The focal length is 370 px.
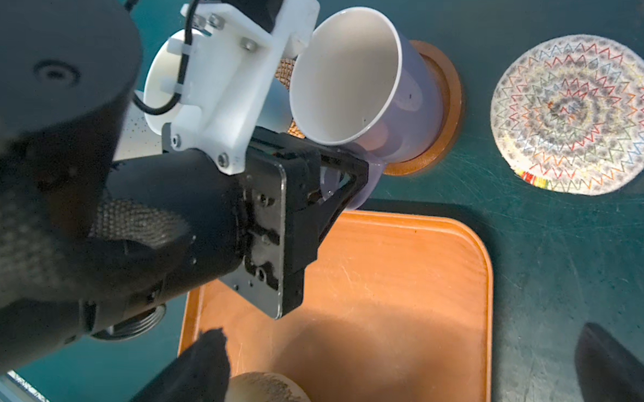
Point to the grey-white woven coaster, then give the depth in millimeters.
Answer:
(578, 113), 213 millimeters

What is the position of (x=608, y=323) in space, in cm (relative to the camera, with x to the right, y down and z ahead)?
(17.3, 7.0, 20.7)

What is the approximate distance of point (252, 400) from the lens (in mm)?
288

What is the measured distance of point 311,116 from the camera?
248 millimetres

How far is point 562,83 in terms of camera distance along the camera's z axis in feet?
0.718

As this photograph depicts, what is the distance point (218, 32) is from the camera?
15.9cm

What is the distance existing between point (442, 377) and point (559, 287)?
101 mm

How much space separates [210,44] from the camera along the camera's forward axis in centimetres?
16.2

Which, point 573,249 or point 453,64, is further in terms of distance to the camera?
point 453,64

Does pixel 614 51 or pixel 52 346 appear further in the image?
pixel 614 51

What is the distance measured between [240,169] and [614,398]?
0.140 metres

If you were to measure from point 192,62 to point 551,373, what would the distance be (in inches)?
10.31

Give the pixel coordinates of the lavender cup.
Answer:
(360, 86)

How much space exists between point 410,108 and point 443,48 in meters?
0.098

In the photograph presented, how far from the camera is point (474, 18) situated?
0.266 metres

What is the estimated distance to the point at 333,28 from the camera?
24.2cm

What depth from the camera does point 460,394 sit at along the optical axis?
25.8 centimetres

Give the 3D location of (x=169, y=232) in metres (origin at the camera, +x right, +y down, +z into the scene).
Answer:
(-0.047, 0.008, 0.133)

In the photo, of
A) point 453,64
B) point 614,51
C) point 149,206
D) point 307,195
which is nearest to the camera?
point 149,206

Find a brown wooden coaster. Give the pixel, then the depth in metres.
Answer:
(451, 105), 0.265 metres
